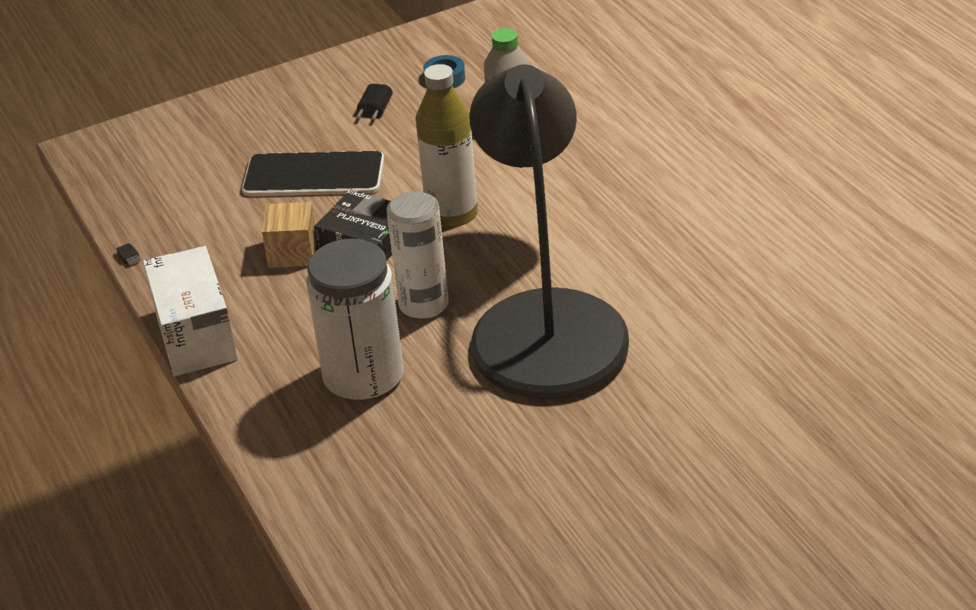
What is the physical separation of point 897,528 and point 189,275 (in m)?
0.748

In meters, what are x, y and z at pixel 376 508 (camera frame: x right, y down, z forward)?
(-0.104, 0.190, 1.586)

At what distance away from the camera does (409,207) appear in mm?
1716

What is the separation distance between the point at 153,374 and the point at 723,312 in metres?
1.555

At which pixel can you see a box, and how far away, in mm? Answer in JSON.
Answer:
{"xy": [190, 310], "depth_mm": 1712}

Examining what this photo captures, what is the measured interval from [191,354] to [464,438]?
0.303 m

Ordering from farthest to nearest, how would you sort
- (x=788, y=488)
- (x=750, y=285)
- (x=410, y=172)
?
(x=410, y=172) > (x=750, y=285) > (x=788, y=488)

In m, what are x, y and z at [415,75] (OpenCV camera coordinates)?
(-0.092, -0.290, 2.150)

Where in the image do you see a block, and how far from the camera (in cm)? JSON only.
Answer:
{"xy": [289, 234], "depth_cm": 184.0}

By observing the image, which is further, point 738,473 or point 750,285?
point 750,285

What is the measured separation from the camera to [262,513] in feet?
5.219

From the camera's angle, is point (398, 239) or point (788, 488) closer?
point (788, 488)

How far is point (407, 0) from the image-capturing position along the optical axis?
152.88 inches

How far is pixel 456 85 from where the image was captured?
2.120 meters

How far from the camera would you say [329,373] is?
66.31 inches

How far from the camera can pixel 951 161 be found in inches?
76.39

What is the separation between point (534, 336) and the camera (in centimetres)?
172.9

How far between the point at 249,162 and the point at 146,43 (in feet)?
6.717

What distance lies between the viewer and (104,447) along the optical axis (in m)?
2.931
